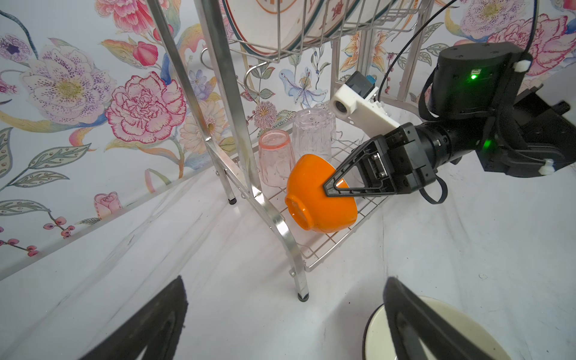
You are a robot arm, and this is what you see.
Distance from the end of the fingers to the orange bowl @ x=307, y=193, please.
approx. 17.1 centimeters
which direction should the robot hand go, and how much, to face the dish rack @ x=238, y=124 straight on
3.8 centimeters to the left, 4.4 centimeters up
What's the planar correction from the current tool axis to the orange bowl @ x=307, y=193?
3.1 centimeters to the right, 4.8 centimeters down
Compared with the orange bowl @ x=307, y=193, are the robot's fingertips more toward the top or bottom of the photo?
bottom
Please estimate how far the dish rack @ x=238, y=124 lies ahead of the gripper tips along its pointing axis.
approx. 11.7 centimeters
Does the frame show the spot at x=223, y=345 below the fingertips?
yes
